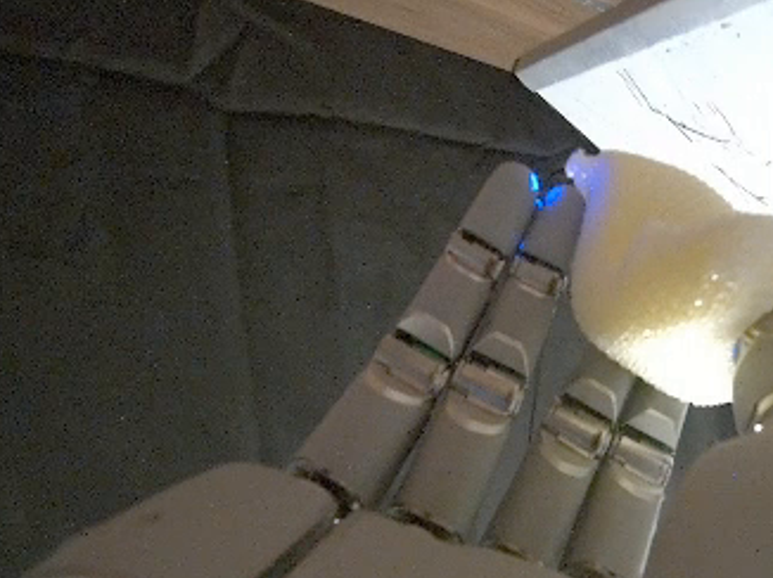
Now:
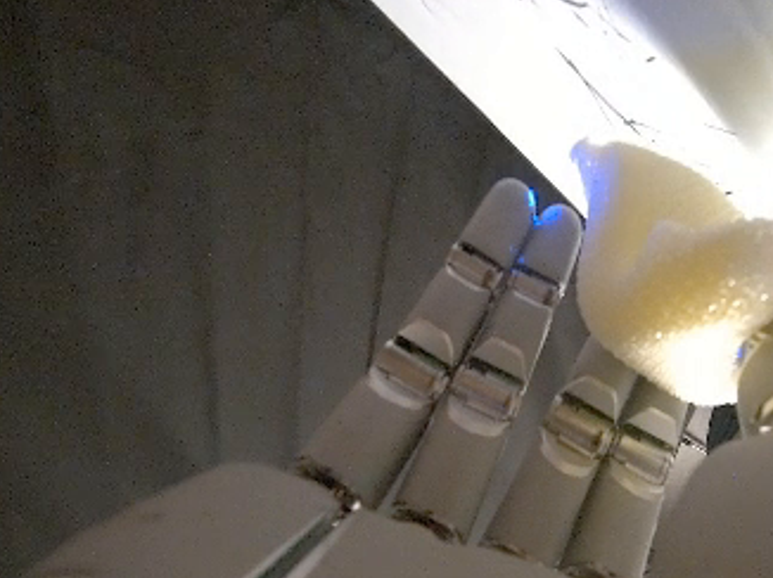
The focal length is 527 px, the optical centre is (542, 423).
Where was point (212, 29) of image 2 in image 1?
[430, 187]
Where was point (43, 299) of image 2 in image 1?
[320, 386]
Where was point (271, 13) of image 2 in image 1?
[468, 168]
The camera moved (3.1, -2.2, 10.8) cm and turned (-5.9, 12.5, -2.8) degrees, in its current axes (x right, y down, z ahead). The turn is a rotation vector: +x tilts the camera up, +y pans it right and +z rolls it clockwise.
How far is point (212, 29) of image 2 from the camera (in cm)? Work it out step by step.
Same point in image 1: (430, 187)
Lens distortion: small, but non-square pixels can throw off triangulation
Depth by eye ≈ 44.2 cm
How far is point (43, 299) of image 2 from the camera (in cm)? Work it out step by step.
Same point in image 1: (320, 386)
Lens distortion: small, but non-square pixels can throw off triangulation
Depth by eye ≈ 46.0 cm
